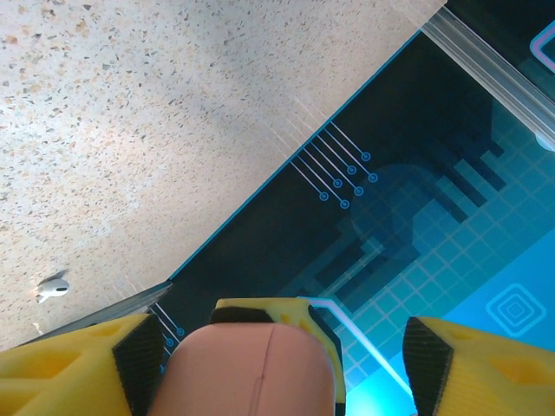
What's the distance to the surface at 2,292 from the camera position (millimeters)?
Roughly 254 mm from the viewpoint.
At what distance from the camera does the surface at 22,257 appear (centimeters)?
About 23.8 cm.
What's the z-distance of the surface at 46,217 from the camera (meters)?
Close to 0.222 m.
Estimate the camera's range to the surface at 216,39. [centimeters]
That's 20.8 cm.
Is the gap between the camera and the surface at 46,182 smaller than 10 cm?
No
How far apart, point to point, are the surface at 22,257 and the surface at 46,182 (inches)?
About 3.2 in apart.
